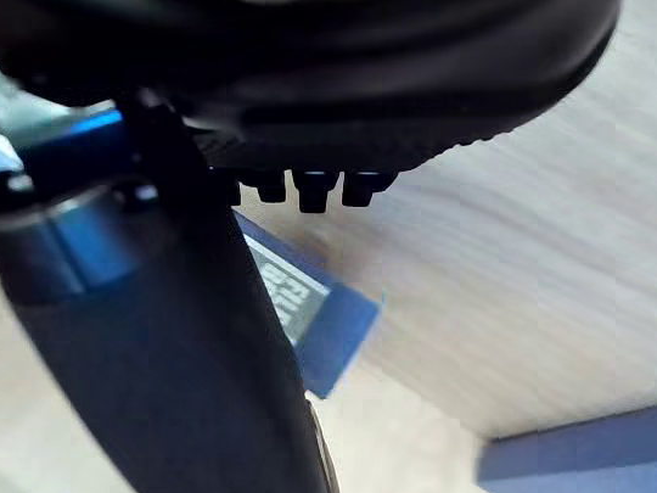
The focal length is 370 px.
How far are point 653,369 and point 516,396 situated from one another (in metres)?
0.120

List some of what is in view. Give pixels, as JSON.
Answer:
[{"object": "blue folder", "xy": [330, 317]}]

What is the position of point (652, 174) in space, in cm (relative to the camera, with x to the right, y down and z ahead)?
(13.4, -3.0, 15.8)

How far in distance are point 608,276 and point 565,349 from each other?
0.084 metres

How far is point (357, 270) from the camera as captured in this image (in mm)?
327

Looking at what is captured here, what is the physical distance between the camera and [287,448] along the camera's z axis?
0.069m

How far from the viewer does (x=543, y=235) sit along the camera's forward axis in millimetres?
208

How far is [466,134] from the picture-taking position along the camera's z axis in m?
0.063

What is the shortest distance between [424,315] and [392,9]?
0.307 meters

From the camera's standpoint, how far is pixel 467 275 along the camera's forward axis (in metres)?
0.265

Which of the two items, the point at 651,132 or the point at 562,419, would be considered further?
the point at 562,419

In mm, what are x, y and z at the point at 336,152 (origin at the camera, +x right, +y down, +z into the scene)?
(1, -17, 67)

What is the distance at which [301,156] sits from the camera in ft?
0.228

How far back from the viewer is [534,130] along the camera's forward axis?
0.170 metres

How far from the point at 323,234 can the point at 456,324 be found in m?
0.134

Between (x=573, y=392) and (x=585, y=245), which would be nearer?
(x=585, y=245)

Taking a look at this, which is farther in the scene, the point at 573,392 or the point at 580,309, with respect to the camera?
the point at 573,392

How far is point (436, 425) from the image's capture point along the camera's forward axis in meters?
0.407
